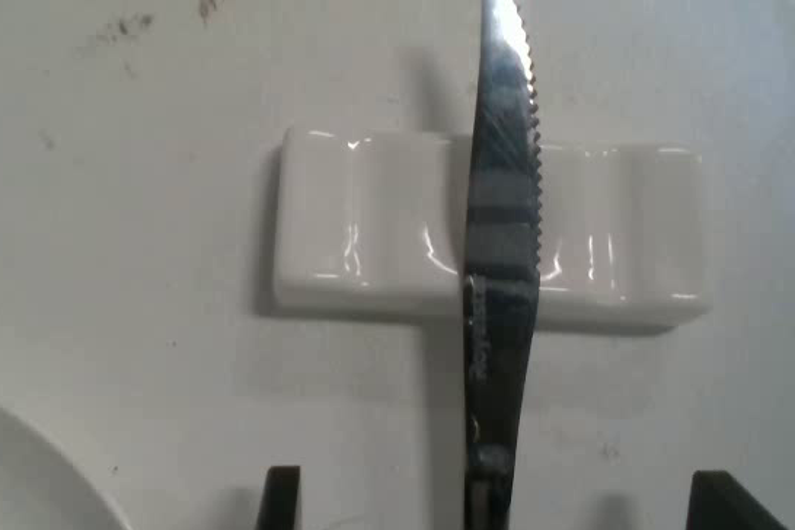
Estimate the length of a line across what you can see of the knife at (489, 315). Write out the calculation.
True size ≈ 1.6 cm
Endpoints: (463, 315), (535, 317)
Apparent size = √((535 − 463)² + (317 − 315)²) = 72 px
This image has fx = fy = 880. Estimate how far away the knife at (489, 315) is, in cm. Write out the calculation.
Depth = focal length × true size ÷ apparent size = 880 × 1.6 ÷ 72 = 19.6 cm
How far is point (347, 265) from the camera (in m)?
0.20
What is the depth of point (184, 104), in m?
0.22
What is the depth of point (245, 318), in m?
0.22
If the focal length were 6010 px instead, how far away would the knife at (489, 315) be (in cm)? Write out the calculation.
Depth = focal length × true size ÷ apparent size = 6010 × 1.6 ÷ 72 = 133.6 cm
